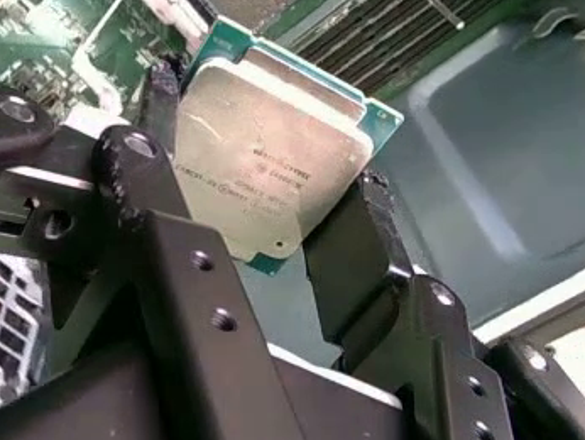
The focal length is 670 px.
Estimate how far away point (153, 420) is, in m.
0.071
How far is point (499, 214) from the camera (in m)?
0.228
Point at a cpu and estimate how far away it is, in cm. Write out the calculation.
Pixel: (264, 154)
Edges: (178, 107), (340, 197)
Apparent span = sqrt((340 - 178)^2 + (197 - 107)^2) = 185 px
Physical span: about 4.2 cm
Depth = focal length * physical span / apparent span = 670 * 4.2 / 185 = 15.2 cm
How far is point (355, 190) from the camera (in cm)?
14.8
